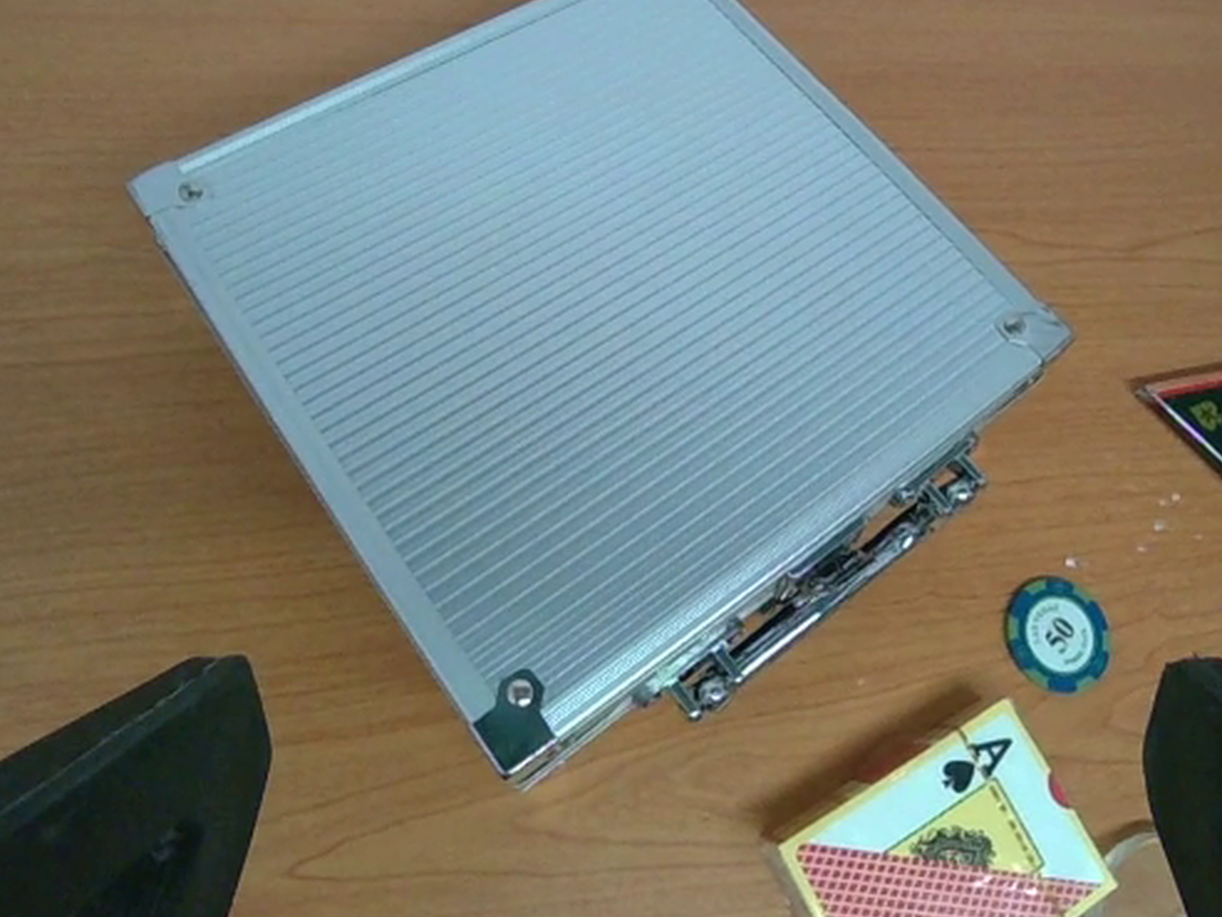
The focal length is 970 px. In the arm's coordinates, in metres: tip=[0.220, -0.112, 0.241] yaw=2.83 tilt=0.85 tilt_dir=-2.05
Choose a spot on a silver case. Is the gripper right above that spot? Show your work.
Silver case: at (596, 315)
Going straight down, the gripper lands at: (579, 755)
Error right in the image ≈ -0.004 m
Error up in the image ≈ 0.115 m
Image right, in the arm's axes = (cos(yaw), sin(yaw)) = (cos(2.83), sin(2.83)) = (-0.952, 0.307)
Image up, in the arm's axes = (-sin(yaw), cos(yaw)) = (-0.307, -0.952)
Move = error right · image right + error up · image up = -0.004 · (-0.952, 0.307) + 0.115 · (-0.307, -0.952) = (-0.031, -0.111) m
New position = tip + move = (0.220, -0.112) + (-0.031, -0.111) = (0.189, -0.223) m
Length of the move = √((-0.031)² + (-0.111)²) = 0.115 m
Lined up (within 0.02 m)? 0.115 ≥ 0.02, so no
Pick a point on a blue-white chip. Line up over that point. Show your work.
Blue-white chip: at (1059, 635)
Going straight down, the gripper lands at: (579, 755)
Error right in the image ≈ 0.172 m
Error up in the image ≈ 0.042 m
Image right, in the arm's axes = (cos(yaw), sin(yaw)) = (cos(2.83), sin(2.83)) = (-0.952, 0.307)
Image up, in the arm's axes = (-sin(yaw), cos(yaw)) = (-0.307, -0.952)
Move = error right · image right + error up · image up = 0.172 · (-0.952, 0.307) + 0.042 · (-0.307, -0.952) = (-0.177, 0.013) m
New position = tip + move = (0.220, -0.112) + (-0.177, 0.013) = (0.043, -0.099) m
Length of the move = √((-0.177)² + 0.013²) = 0.177 m
Lined up already (within 0.02 m)? 0.177 ≥ 0.02, so no
